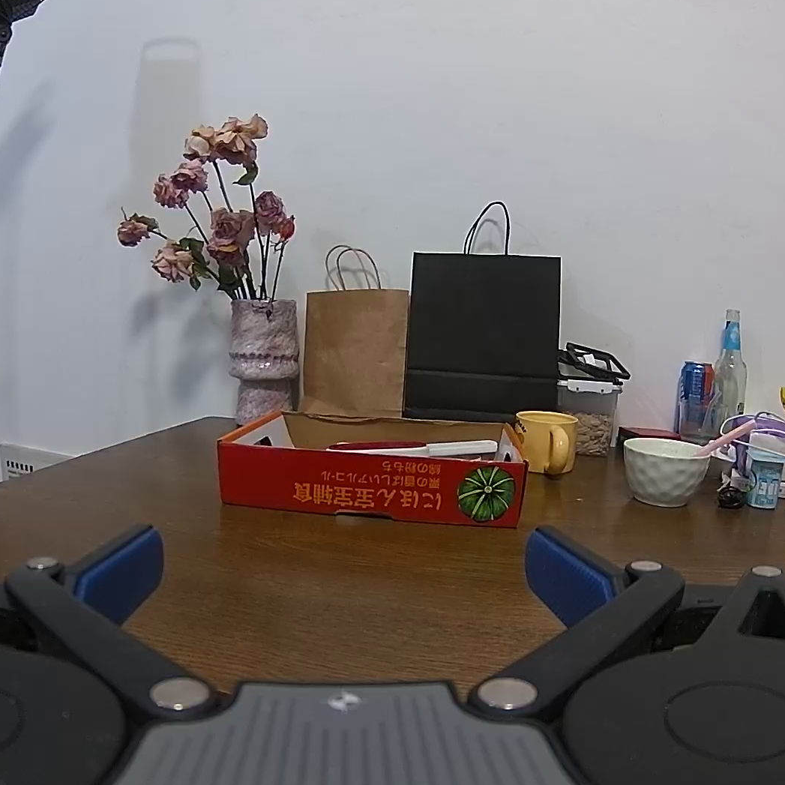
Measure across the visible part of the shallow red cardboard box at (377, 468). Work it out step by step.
True size ~ 32.5 cm
Opposite edges: (217, 460), (525, 477)
Size in pixels = sqrt((525 - 217)**2 + (477 - 460)**2) = 308 px
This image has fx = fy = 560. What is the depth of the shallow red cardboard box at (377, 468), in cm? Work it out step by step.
Depth = focal length * true size / size in pixels = 560 * 32.5 / 308 = 59.1 cm
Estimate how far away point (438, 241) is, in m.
1.009
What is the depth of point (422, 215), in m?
1.012
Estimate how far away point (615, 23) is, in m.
0.841
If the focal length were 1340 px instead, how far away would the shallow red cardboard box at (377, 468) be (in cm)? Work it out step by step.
Depth = focal length * true size / size in pixels = 1340 * 32.5 / 308 = 141.4 cm
